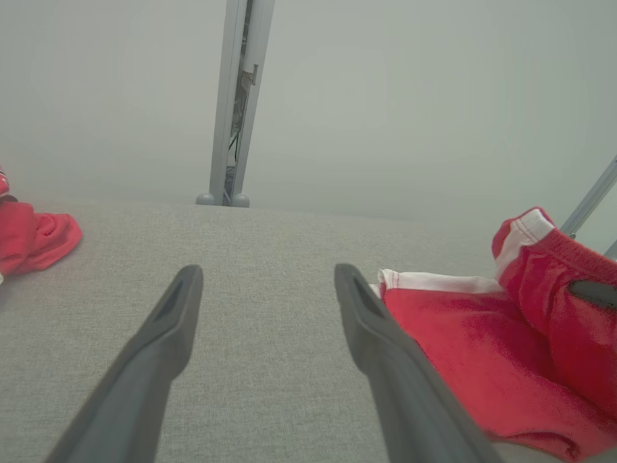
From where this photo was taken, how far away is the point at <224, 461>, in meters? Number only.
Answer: 0.180
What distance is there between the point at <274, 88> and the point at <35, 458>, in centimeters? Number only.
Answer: 59.9
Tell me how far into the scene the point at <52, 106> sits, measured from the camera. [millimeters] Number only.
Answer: 511
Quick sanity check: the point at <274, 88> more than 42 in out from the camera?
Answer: No.
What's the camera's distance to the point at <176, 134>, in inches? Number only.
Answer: 23.6
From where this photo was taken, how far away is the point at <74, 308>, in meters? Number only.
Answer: 0.228
